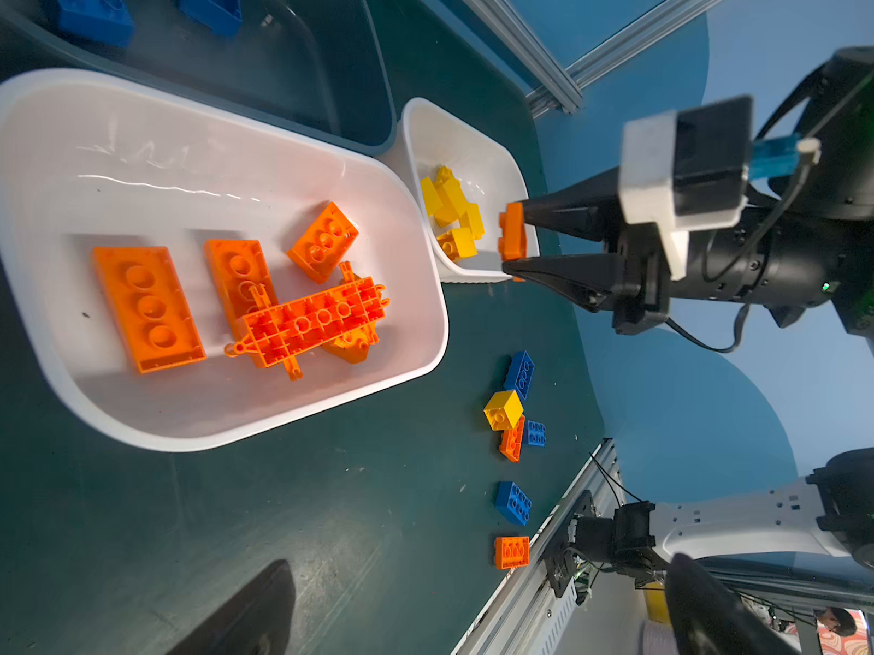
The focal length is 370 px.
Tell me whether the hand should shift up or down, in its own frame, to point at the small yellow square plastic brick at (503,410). down
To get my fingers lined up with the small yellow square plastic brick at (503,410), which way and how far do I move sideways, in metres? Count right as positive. 0.036
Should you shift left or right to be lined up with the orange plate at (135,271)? left
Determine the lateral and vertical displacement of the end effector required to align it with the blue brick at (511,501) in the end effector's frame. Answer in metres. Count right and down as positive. 0.044, 0.260
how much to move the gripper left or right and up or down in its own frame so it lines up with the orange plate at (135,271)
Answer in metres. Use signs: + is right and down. -0.185, -0.038
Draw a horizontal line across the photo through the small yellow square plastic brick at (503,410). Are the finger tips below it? yes
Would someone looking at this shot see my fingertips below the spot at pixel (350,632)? no
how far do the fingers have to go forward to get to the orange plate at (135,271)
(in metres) 0.141
